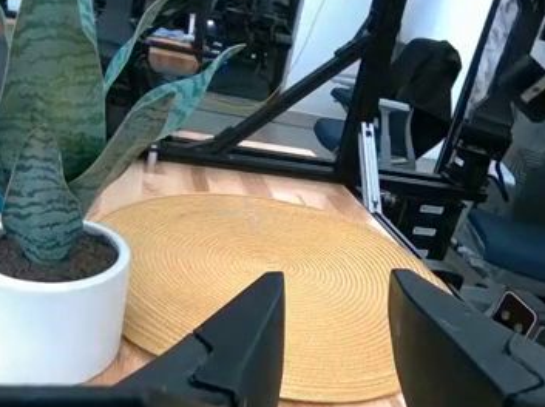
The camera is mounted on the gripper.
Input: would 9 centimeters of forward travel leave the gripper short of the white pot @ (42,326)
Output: yes
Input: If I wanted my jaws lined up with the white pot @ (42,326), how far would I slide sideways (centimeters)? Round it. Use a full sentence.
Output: To line the gripper up with the white pot @ (42,326), it needs to move 15 centimeters to the left.
